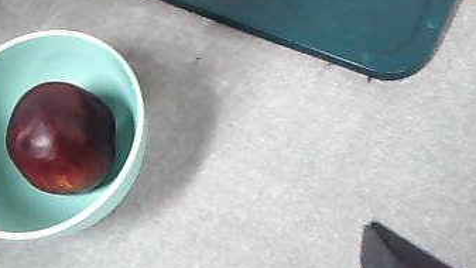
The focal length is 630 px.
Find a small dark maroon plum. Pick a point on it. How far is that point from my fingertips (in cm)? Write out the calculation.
Where the fingertips would meet: at (178, 245), depth ≈ 12.3 cm
Small dark maroon plum: at (60, 136), depth ≈ 33.3 cm
Forward = object depth − fingertip depth = 33.3 − 12.3 = 21.0 cm
Right of the fingertips ≈ -6.1 cm
Down from the fingertips ≈ -0.7 cm
Distance = √(forward² + right² + down²) = √(21.0² + (-6.1)² + (-0.7)²) = 21.9 cm
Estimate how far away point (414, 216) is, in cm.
33.0
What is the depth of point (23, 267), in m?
0.369
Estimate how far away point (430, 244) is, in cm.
32.2
